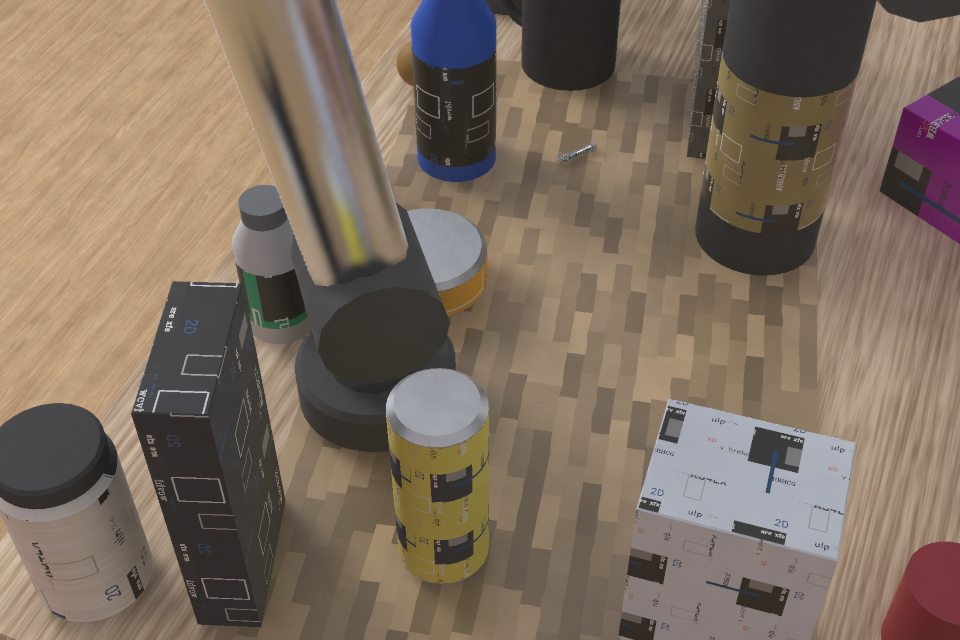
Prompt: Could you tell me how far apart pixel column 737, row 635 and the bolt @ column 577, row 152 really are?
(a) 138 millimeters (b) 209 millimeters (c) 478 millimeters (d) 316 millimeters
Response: (c) 478 millimeters

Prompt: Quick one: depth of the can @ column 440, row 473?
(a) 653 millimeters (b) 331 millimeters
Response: (a) 653 millimeters

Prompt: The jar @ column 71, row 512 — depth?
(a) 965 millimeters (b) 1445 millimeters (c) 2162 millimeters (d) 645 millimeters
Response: (d) 645 millimeters

